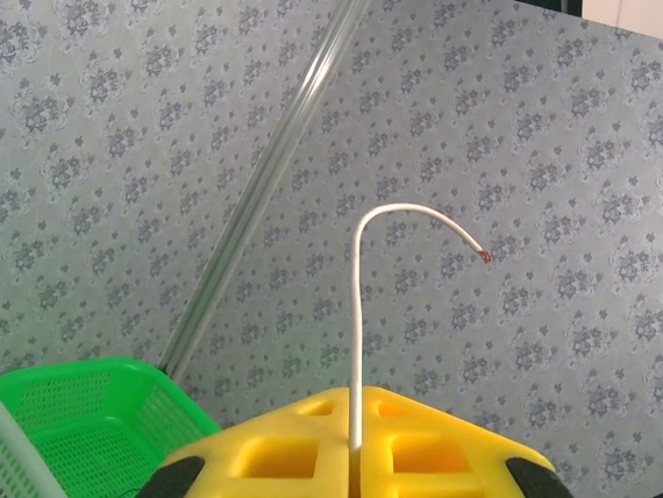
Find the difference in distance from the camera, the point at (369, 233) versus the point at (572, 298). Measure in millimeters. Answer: 162 mm
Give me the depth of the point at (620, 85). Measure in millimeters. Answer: 664 mm
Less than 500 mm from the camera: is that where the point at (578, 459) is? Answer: no
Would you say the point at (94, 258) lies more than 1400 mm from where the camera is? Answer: no
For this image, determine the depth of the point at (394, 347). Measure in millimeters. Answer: 800 mm
